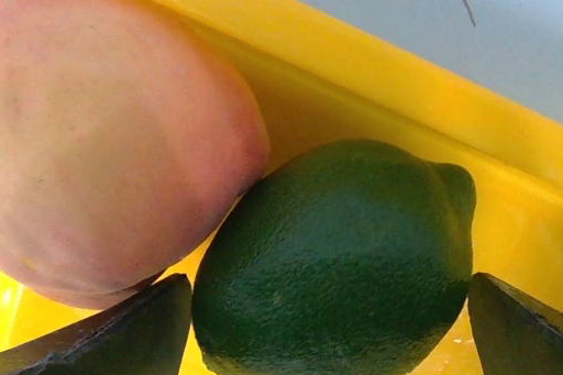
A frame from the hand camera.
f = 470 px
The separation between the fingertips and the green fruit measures 35 mm.
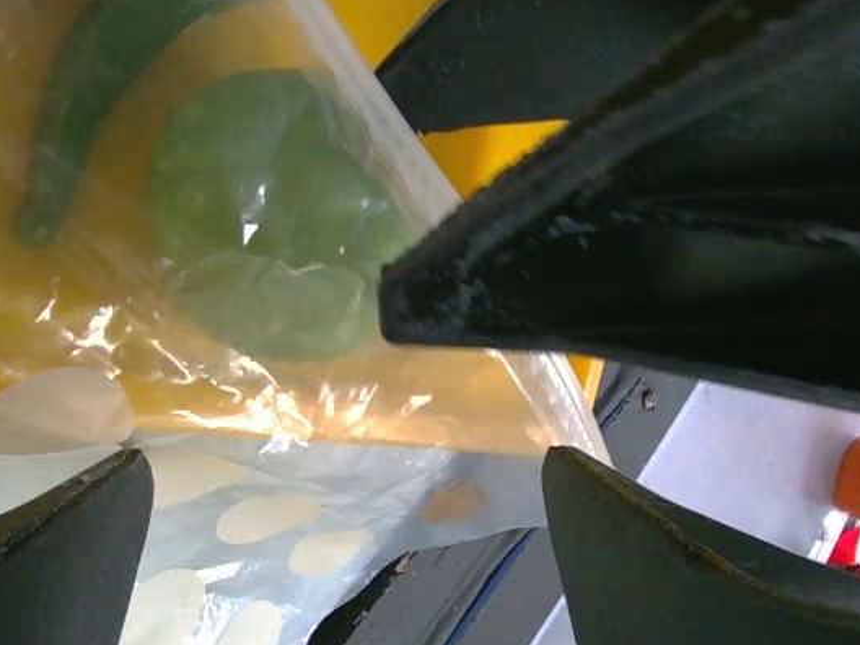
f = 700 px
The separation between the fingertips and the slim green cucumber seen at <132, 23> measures 111 mm.
